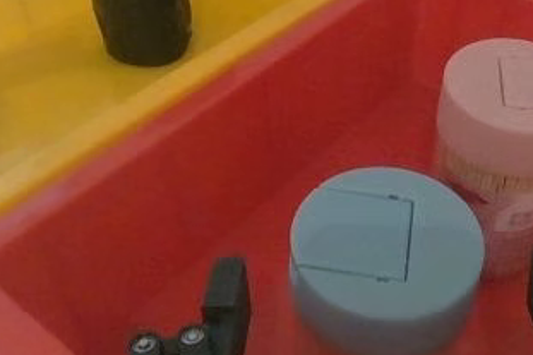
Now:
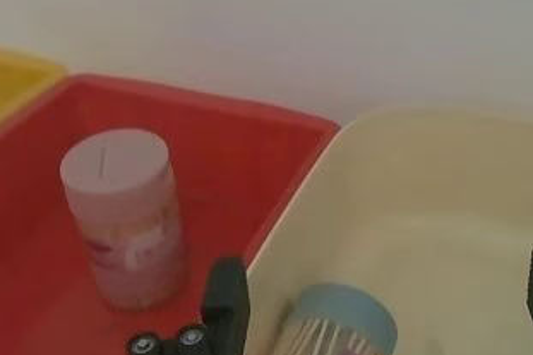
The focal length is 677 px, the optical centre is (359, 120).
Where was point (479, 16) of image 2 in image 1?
out of view
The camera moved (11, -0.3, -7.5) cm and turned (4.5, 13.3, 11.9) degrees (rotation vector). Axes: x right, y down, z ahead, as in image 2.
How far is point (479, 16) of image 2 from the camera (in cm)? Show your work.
Match in image 1: out of view, so can't triangulate
Estimated depth ≈ 38.4 cm
